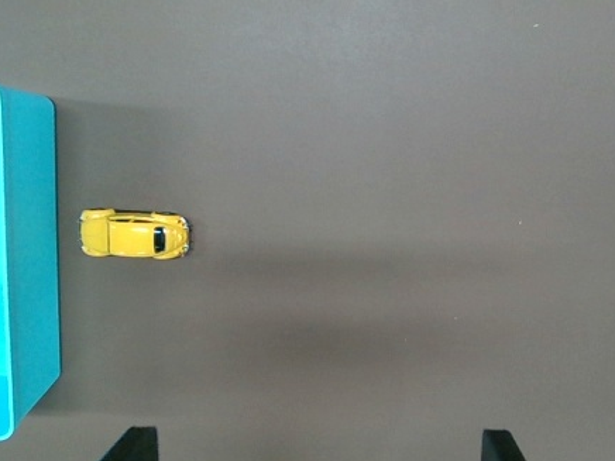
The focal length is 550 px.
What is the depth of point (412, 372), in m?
0.596
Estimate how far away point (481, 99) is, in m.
0.534
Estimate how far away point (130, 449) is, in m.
0.136
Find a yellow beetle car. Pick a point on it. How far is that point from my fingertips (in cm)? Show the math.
Where the fingertips would meet: at (322, 438), depth ≈ 16.4 cm
Yellow beetle car: at (134, 234), depth ≈ 52.9 cm
Ahead = object depth − fingertip depth = 52.9 − 16.4 = 36.5 cm
Right of the fingertips ≈ -20.5 cm
Down from the fingertips ≈ -5.9 cm
Distance = √(ahead² + right² + down²) = √(36.5² + (-20.5)² + (-5.9)²) = 42.3 cm
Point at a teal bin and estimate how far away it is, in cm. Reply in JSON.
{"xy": [31, 254], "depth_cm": 49.9}
